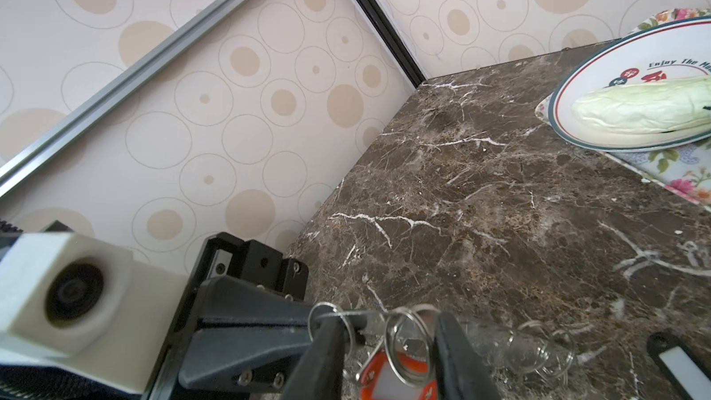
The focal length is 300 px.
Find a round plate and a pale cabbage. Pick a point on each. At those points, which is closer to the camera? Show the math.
Round plate: at (708, 45), depth ≈ 31.9 cm
Pale cabbage: at (664, 106), depth ≈ 26.7 cm
Compare the depths: 26.7 < 31.9
Answer: pale cabbage
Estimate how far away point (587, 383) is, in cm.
21.5
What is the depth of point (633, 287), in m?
0.236
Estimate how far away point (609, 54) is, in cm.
39.6
